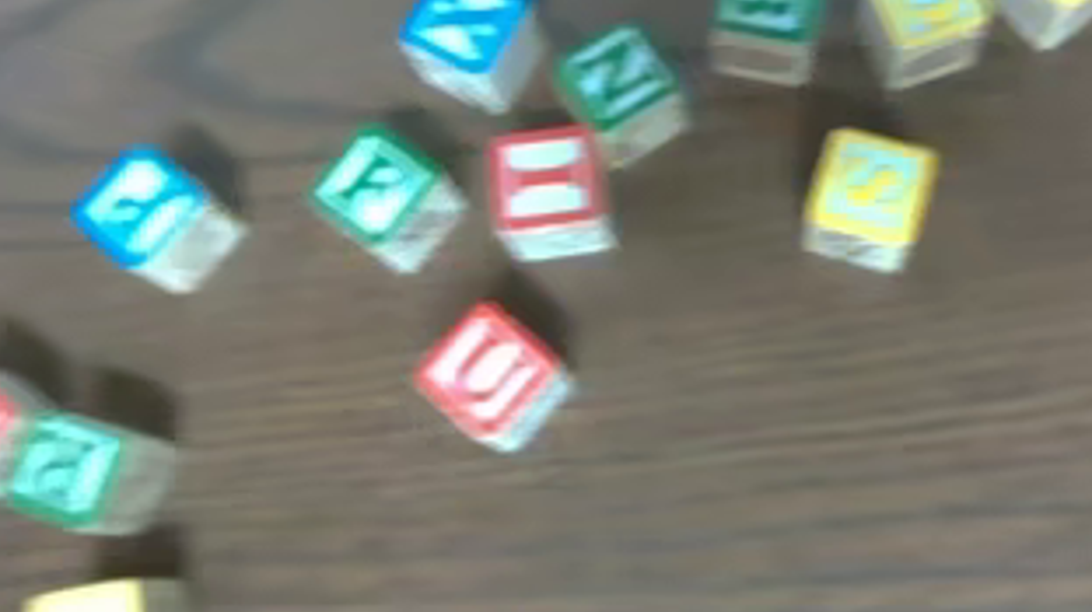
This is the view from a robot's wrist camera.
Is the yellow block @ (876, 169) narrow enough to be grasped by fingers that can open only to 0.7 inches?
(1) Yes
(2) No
2

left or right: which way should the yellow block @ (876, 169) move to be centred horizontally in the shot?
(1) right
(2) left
2

